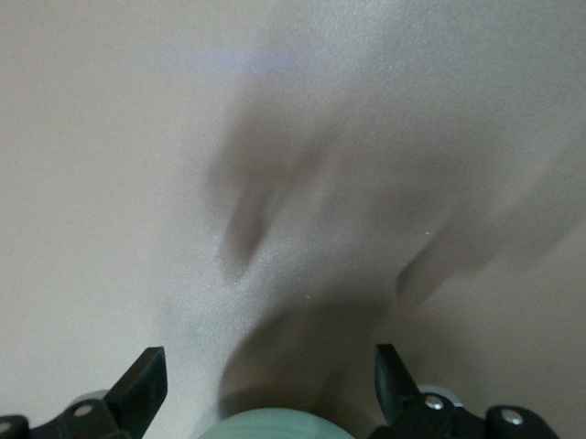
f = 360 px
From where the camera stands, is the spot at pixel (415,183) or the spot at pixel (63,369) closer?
the spot at pixel (415,183)
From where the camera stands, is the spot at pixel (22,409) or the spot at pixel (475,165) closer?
the spot at pixel (475,165)
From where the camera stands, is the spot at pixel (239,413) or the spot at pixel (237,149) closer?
the spot at pixel (237,149)
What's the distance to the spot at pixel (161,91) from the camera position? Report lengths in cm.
Somewhere near 15.1 cm.
